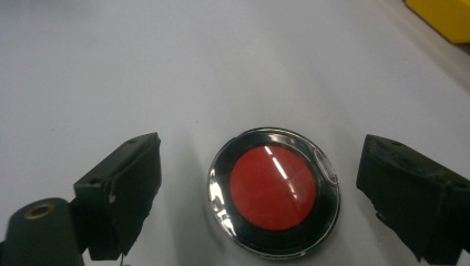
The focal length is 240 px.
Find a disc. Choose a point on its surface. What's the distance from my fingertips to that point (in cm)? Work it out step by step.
Where the fingertips would meet: pixel (253, 146), depth ≈ 11.2 cm
Disc: pixel (272, 192), depth ≈ 11.0 cm
Forward = object depth − fingertip depth = 11.0 − 11.2 = -0.2 cm
Right of the fingertips ≈ 0.8 cm
Down from the fingertips ≈ 2.1 cm
Straight-line distance = √(forward² + right² + down²) = √((-0.2)² + 0.8² + 2.1²) = 2.3 cm
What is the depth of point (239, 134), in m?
0.125
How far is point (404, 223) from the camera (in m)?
0.069
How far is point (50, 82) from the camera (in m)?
0.150
